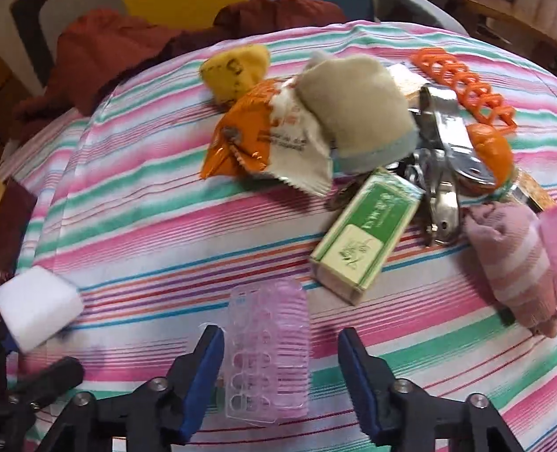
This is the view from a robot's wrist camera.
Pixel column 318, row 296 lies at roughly 5.7 inches from the camera.
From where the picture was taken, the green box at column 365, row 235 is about 5.0 inches away.
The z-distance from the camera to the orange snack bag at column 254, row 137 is 6.1 inches.
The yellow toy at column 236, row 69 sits 7.9 inches from the camera.
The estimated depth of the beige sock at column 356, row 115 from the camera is 5.4 inches.
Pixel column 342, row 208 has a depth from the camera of 6.7 inches.
